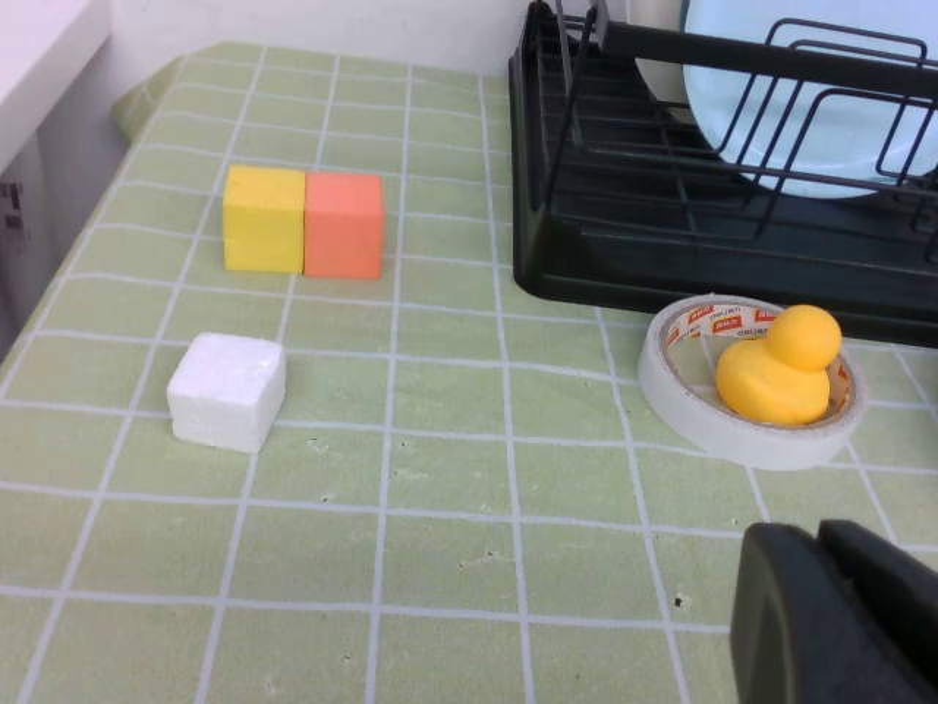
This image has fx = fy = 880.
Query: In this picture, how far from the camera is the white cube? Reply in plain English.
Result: Depth: 0.334 metres.
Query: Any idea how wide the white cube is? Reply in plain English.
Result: I'd put it at 0.045 metres.
